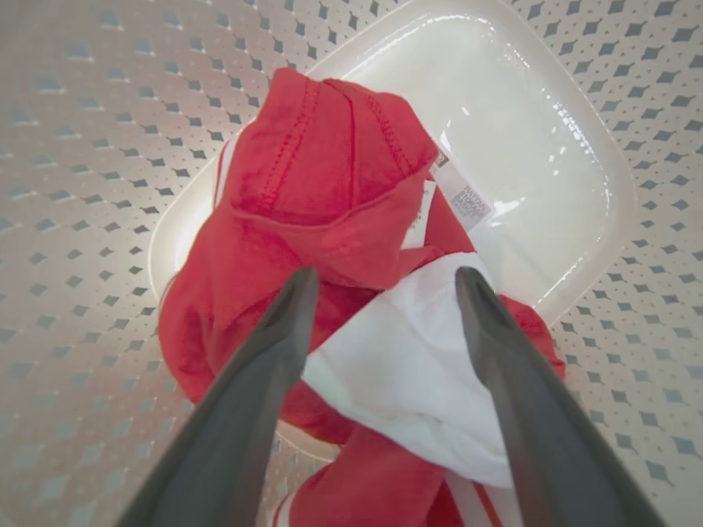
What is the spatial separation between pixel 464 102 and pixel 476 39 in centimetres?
3.3

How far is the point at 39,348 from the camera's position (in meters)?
0.147

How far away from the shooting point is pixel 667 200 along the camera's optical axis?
15.0 cm

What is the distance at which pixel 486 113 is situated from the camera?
0.189m

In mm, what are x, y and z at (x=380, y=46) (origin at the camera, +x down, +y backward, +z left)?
(-115, -186, -15)

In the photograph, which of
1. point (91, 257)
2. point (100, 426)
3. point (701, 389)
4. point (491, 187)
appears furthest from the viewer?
point (491, 187)

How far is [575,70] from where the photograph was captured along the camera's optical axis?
16.3cm

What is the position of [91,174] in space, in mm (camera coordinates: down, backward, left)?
(-36, -155, 104)

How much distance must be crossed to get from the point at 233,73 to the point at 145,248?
4.04 inches

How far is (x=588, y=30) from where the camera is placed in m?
0.144

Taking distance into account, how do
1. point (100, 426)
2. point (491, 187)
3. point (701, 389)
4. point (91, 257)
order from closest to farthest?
point (701, 389) < point (100, 426) < point (91, 257) < point (491, 187)

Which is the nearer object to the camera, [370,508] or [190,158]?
[370,508]

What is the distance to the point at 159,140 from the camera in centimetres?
16.8

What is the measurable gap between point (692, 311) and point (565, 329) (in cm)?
5.6

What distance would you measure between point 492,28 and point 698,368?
7.18 inches

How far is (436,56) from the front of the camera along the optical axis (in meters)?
0.186

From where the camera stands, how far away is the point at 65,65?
11.4cm

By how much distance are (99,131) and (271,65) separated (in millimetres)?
77

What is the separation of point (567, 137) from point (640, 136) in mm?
36

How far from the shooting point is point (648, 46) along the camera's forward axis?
0.127 m

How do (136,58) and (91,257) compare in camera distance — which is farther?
(91,257)

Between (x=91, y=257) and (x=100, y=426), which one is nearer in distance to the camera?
(x=100, y=426)

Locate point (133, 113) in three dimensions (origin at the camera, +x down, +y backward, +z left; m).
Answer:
(-0.058, -0.147, 0.084)
